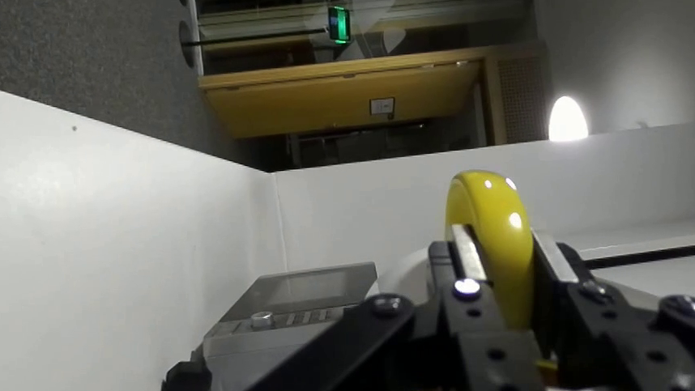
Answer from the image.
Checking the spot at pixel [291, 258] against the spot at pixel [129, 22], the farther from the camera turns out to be the spot at pixel [129, 22].
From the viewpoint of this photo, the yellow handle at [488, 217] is 0.16 metres away.
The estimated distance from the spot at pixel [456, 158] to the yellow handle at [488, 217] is 1.46 metres.
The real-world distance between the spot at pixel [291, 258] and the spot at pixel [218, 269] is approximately 0.67 metres.
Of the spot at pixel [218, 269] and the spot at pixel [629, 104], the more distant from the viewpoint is the spot at pixel [629, 104].
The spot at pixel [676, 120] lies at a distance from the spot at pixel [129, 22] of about 2.83 metres.
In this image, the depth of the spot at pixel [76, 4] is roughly 2.49 metres.
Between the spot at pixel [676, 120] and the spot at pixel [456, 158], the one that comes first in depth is the spot at pixel [456, 158].
